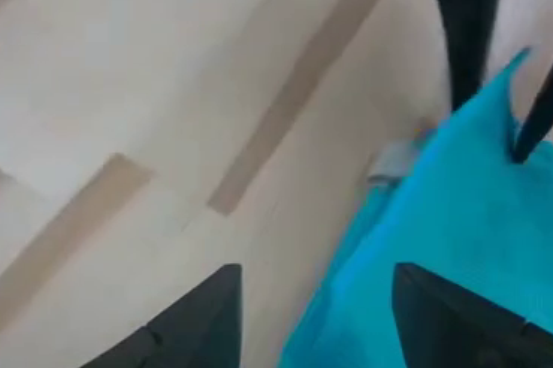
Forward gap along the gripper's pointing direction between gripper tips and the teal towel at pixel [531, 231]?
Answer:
6.5cm.
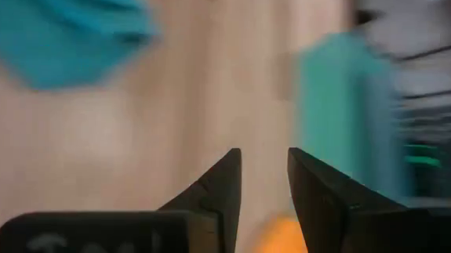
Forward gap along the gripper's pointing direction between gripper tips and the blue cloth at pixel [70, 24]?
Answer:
9.8cm.
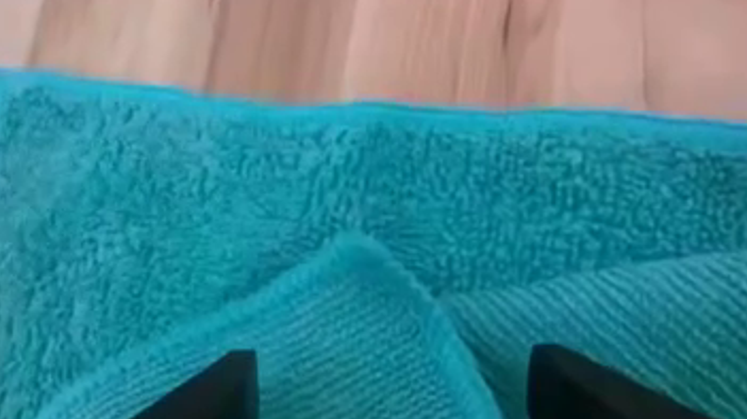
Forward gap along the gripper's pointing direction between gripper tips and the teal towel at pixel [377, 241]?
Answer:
3.0cm.
